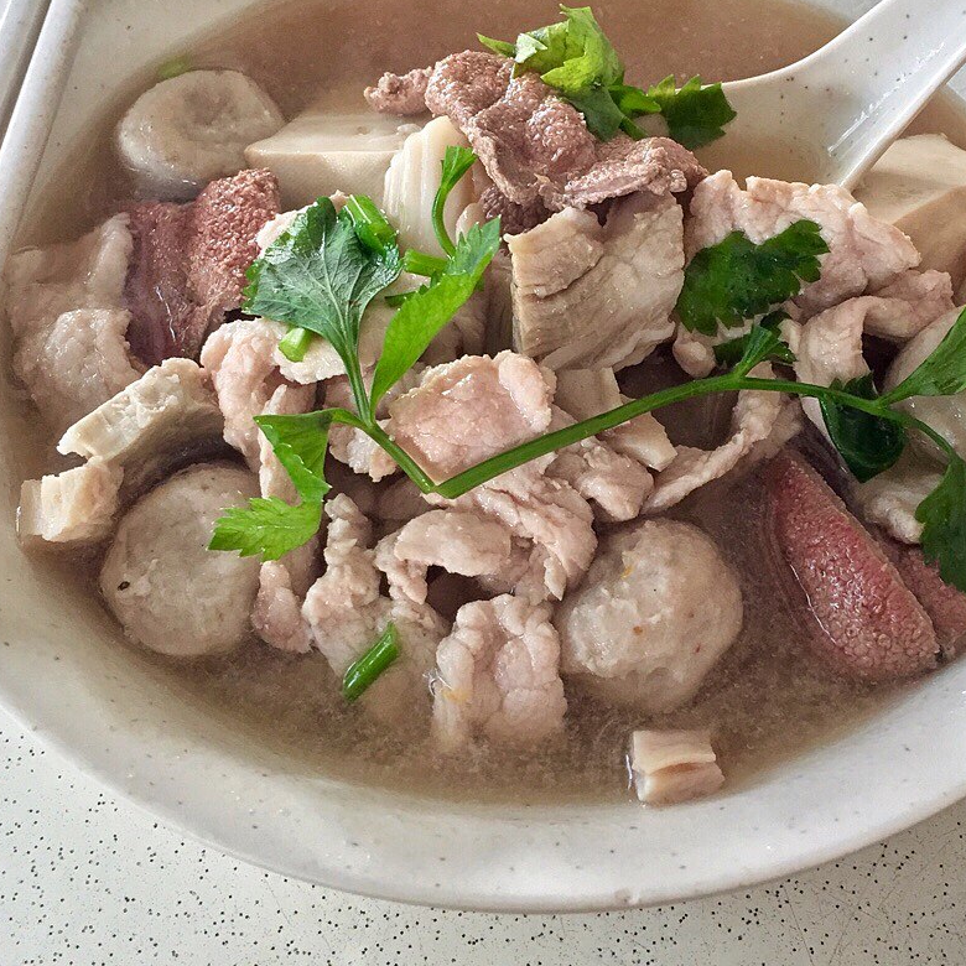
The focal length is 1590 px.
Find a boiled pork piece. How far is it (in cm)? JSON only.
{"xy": [534, 139], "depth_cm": 31.0}
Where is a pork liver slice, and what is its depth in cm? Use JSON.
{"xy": [840, 578], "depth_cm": 28.9}
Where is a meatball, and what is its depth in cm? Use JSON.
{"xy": [650, 617], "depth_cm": 28.0}
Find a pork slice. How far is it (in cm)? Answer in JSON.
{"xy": [791, 203], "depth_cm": 30.1}
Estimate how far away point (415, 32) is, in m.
0.37
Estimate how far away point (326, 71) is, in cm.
36.4
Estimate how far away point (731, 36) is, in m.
0.37
